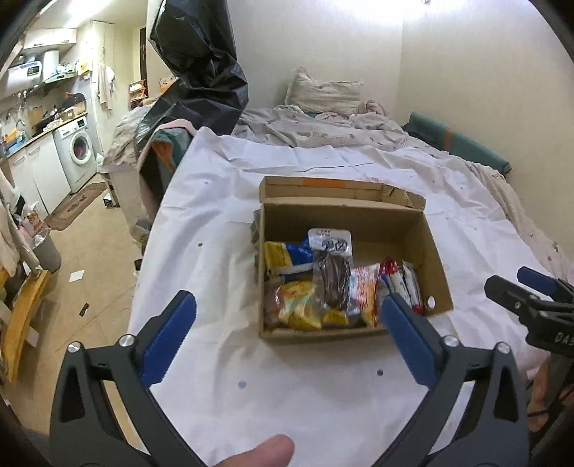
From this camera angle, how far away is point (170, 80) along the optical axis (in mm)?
1046

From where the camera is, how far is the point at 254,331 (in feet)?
1.00

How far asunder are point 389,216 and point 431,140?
1272mm

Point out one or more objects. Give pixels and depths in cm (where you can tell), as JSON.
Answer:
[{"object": "black plastic bag", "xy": [201, 65], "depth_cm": 76.3}, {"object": "washing machine", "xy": [77, 147]}, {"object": "yellow-and-blue bag", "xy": [283, 255], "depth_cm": 32.1}, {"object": "open cardboard box", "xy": [433, 252], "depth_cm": 30.6}, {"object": "pillow", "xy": [323, 90], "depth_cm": 135.2}, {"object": "white pack", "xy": [330, 243], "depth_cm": 34.1}]

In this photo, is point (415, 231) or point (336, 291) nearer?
point (336, 291)

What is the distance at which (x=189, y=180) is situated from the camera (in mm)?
484

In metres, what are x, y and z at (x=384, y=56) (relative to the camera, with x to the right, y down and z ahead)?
(0.803, -1.457, 1.299)

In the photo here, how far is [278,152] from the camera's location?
0.84 metres

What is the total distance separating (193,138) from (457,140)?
4.600 feet

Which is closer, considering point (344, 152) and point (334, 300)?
point (334, 300)

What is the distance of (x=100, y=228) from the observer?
118.7cm

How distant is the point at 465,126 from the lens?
0.97 metres

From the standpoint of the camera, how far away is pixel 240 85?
76.5 cm

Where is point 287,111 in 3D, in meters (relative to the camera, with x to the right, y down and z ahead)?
(-0.004, -0.753, 1.260)

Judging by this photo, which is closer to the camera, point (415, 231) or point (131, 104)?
point (415, 231)

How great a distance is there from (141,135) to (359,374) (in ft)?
2.87

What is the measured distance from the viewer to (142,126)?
0.62 m

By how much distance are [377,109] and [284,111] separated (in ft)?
2.28
